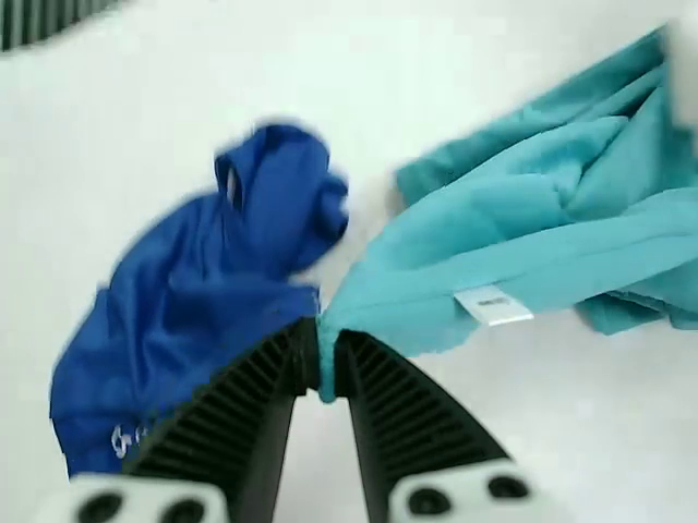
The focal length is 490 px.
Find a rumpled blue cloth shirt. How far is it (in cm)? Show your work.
Pixel: (196, 294)
Edge pixels: (62, 449), (329, 169)
Apparent size = √((329 - 62)² + (449 - 169)²) = 387 px
Actual size ≈ 26.1 cm
Distance from the camera = focal length × actual size / apparent size = 490 × 26.1 / 387 = 33.0 cm
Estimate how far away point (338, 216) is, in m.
0.309
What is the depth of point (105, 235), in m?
0.407
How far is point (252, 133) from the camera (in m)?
0.315
